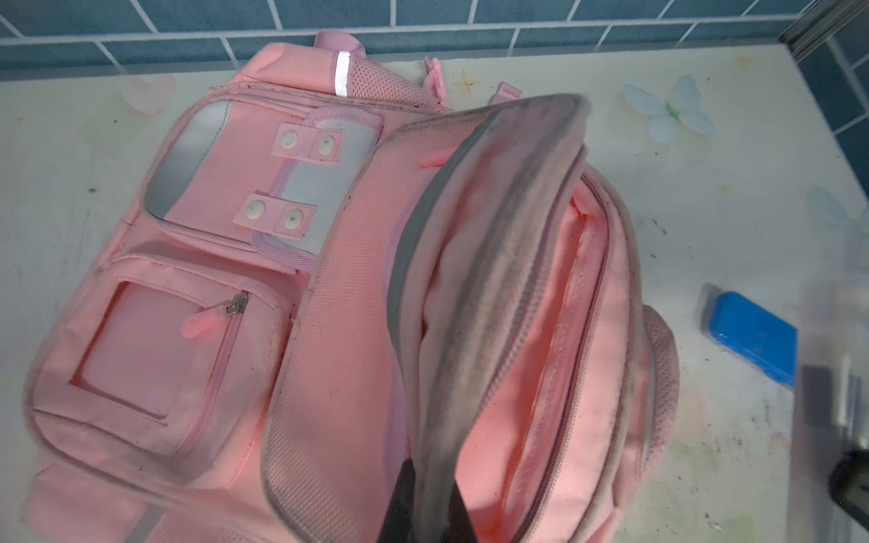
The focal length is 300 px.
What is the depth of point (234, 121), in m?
0.275
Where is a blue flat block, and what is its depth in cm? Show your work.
Location: (752, 338)
Edge pixels: (745, 358), (772, 314)
Size in pixels = √((772 - 745)² + (358 - 314)²) = 52 px
True size ≈ 5.2 cm
Distance from the camera = focal length · true size / size in pixels = 300 · 5.2 / 52 = 30.0 cm
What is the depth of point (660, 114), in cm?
36.8
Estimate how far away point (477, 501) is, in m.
0.127
